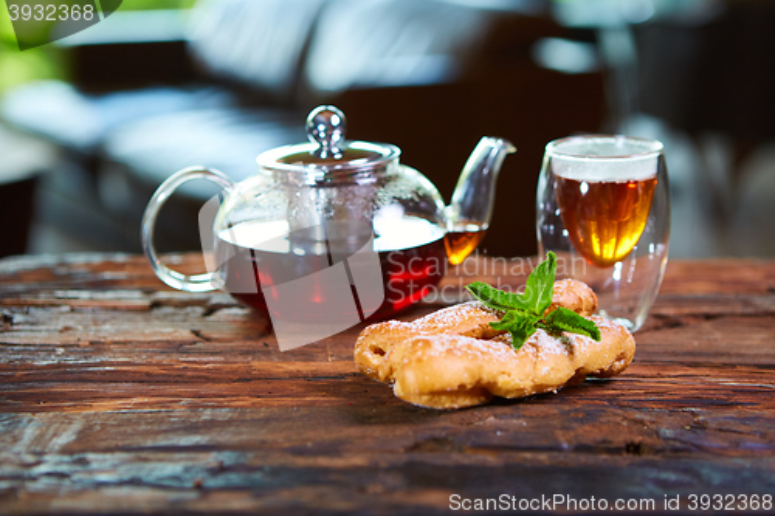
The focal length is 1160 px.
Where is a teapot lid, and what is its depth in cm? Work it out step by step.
Pixel: (329, 149)
Endpoints: (256, 158), (399, 149)
Size in the image = √((399 − 256)² + (158 − 149)²) = 143 px
Physical size ≈ 7.6 cm
Depth = focal length × physical size / size in the image = 1160 × 7.6 / 143 = 61.7 cm
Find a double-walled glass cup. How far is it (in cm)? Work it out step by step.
Pixel: (606, 219)
Endpoints: (588, 137), (634, 330)
Size in the image = √((634 − 588)² + (330 − 137)²) = 198 px
Physical size ≈ 10.7 cm
Depth = focal length × physical size / size in the image = 1160 × 10.7 / 198 = 62.7 cm
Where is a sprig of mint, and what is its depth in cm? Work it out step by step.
Pixel: (533, 307)
Endpoints: (465, 287), (595, 324)
Size in the image = √((595 − 465)² + (324 − 287)²) = 135 px
Physical size ≈ 6.3 cm
Depth = focal length × physical size / size in the image = 1160 × 6.3 / 135 = 54.1 cm
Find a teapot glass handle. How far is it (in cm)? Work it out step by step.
Pixel: (152, 222)
Endpoints: (171, 285), (185, 169)
Size in the image = √((185 − 171)² + (285 − 169)²) = 117 px
Physical size ≈ 6.4 cm
Depth = focal length × physical size / size in the image = 1160 × 6.4 / 117 = 63.5 cm
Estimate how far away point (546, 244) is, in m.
0.642
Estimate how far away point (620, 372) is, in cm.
56.0
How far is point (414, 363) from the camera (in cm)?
50.6
